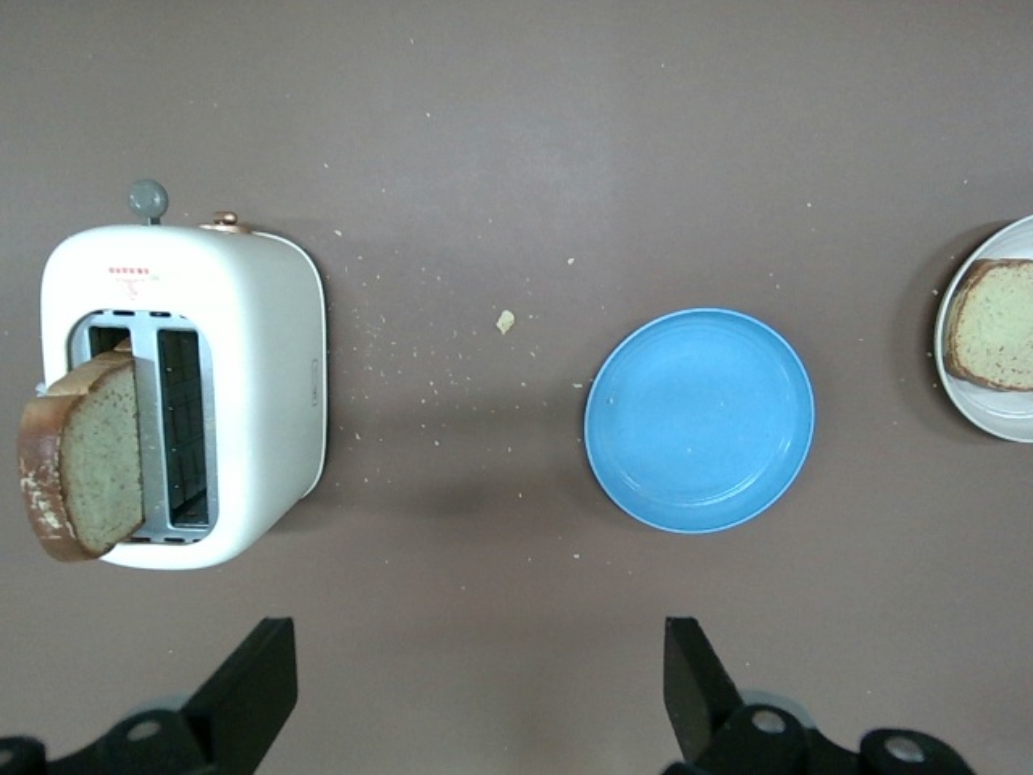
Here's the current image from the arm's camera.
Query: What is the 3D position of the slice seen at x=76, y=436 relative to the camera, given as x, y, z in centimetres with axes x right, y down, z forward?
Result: (-23.7, 2.2, 33.0)
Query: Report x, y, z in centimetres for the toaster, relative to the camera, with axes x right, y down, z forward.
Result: (-18.4, -5.3, 37.5)
